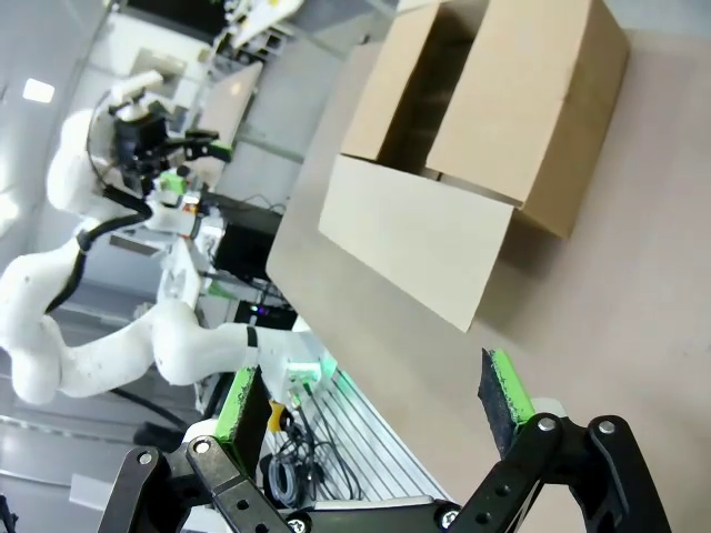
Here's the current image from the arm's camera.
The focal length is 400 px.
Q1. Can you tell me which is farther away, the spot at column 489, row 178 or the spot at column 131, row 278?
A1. The farther one is the spot at column 131, row 278.

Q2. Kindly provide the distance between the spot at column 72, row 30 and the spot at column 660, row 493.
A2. I'd say 5.577 metres.

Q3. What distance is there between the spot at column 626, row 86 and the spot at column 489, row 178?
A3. 0.213 metres or so.

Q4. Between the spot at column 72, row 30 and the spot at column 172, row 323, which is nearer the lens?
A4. I'd say the spot at column 172, row 323.

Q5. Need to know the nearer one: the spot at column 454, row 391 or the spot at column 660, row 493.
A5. The closer one is the spot at column 660, row 493.

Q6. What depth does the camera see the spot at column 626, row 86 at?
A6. The camera is 0.339 metres from the spot at column 626, row 86.

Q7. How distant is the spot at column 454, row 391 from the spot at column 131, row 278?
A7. Roughly 5.382 metres in a straight line.

